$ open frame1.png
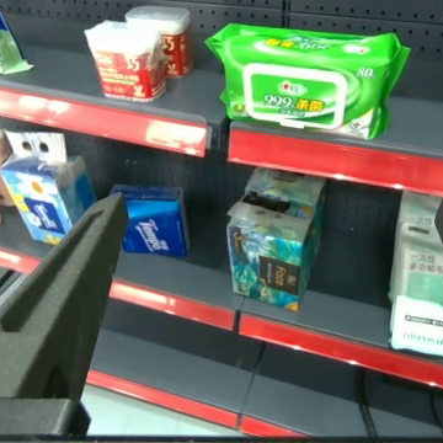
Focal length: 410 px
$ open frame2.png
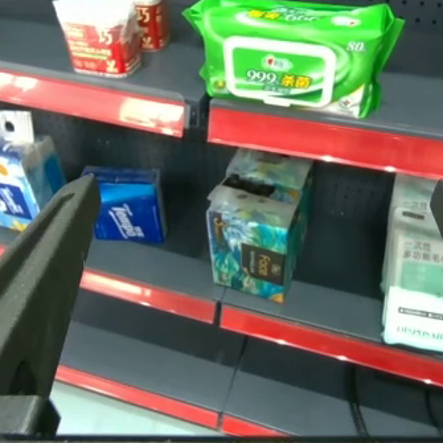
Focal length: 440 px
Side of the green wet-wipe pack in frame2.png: right.
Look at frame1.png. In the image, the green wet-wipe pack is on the right.
